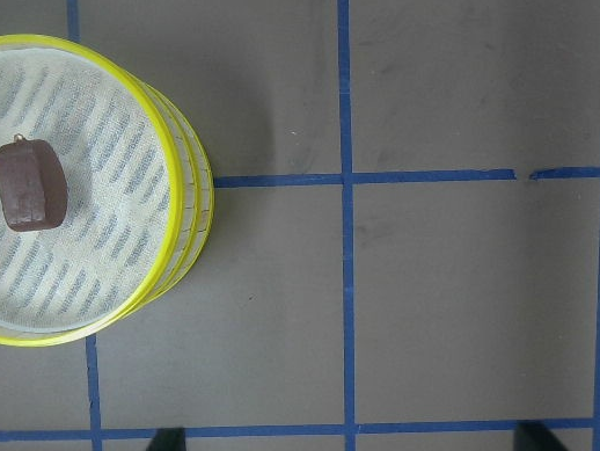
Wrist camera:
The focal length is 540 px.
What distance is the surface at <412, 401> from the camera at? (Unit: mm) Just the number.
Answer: 503
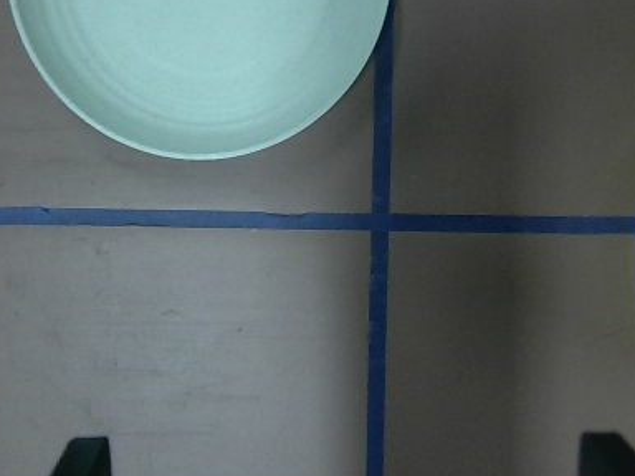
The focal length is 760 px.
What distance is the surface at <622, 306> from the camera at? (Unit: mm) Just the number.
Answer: 442
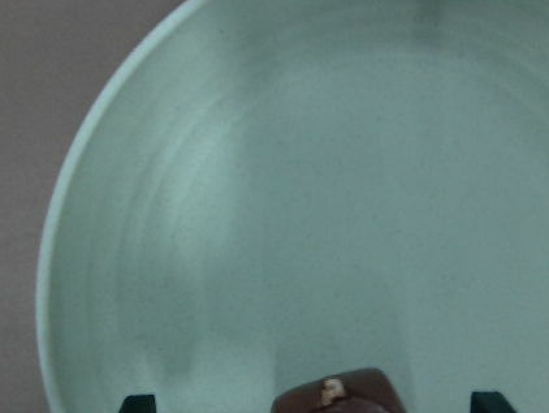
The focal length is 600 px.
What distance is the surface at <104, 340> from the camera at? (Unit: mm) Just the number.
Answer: 167
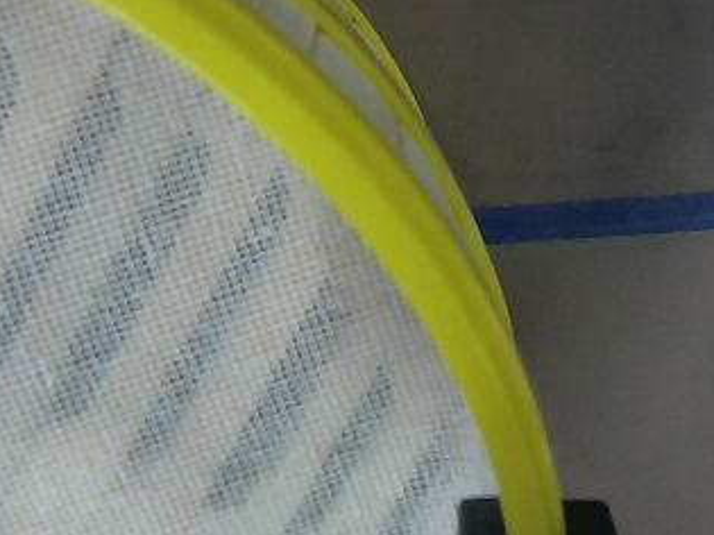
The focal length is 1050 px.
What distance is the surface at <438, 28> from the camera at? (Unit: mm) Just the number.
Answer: 245
